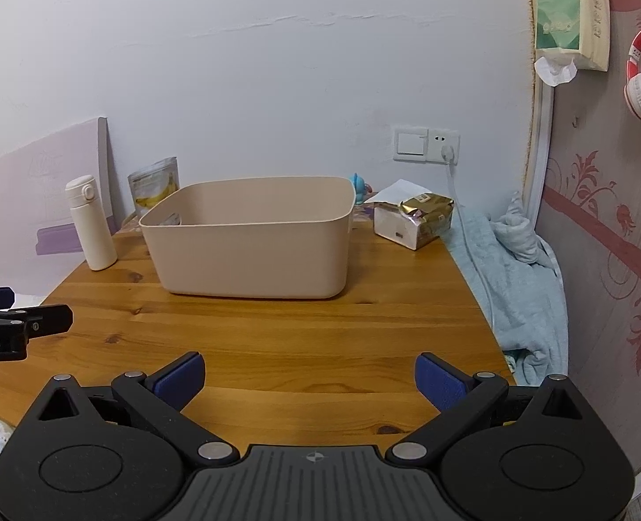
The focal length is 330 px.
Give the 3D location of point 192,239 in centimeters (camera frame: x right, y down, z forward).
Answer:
(-15.4, -2.6, 37.4)

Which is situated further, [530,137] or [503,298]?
[530,137]

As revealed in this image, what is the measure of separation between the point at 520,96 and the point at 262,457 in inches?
38.16

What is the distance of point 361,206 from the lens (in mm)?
747

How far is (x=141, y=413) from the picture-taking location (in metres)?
0.064

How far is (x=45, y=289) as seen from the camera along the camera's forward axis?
0.840 m

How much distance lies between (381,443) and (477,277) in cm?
42.2

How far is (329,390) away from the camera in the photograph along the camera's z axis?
1.008 feet

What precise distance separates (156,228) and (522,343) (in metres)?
0.587

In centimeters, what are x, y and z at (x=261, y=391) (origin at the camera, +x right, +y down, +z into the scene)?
(-5.9, 13.0, 30.6)

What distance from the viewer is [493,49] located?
0.631 m

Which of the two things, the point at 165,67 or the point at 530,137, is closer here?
the point at 165,67

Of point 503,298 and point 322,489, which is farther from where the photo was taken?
point 503,298

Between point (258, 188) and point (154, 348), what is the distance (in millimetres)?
316

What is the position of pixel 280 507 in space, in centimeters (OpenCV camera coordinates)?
(-0.6, 3.8, 4.0)

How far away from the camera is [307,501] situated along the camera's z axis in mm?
42

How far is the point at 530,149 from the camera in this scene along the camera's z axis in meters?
0.747

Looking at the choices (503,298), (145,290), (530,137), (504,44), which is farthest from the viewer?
(530,137)

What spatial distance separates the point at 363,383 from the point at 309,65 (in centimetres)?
70.2

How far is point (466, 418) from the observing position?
65 mm

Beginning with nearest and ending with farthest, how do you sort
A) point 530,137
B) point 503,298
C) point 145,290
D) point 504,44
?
point 145,290, point 503,298, point 504,44, point 530,137

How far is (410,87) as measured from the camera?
2.316 feet

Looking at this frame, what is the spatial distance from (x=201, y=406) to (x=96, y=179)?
2.500 feet
